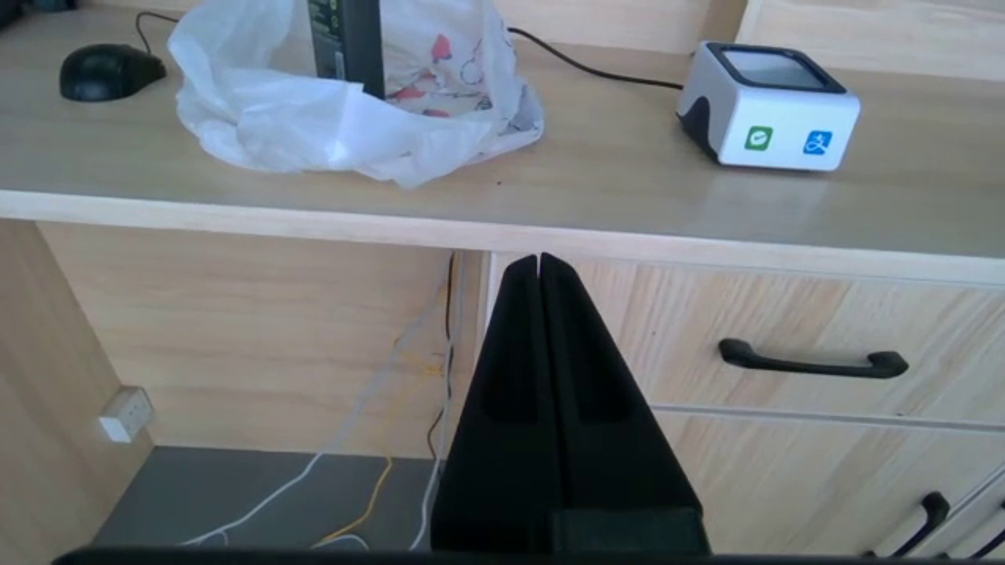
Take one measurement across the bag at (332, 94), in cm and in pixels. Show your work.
True span ≈ 26.3 cm
Opposite edges: (178, 94), (536, 94)
Span in pixels = 536 - 178 = 358 px
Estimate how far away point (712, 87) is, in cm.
36.6
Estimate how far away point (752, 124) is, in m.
0.338
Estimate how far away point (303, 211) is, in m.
0.292
